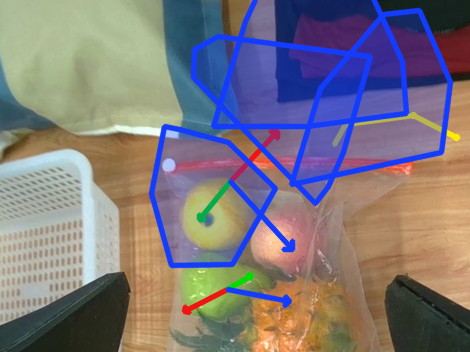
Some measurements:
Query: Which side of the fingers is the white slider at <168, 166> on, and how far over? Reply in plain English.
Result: 3.8 inches to the left.
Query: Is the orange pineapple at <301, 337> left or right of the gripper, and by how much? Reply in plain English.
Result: It comes to 1.5 inches to the right.
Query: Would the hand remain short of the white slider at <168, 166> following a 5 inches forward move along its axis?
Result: yep
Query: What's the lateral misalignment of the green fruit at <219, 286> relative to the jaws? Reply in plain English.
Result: Best guess: 1.3 inches to the left.
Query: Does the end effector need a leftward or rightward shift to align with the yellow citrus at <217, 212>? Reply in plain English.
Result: For the yellow citrus at <217, 212>, it's left.
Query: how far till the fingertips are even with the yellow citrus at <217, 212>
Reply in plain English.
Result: Around 8.2 inches to go.
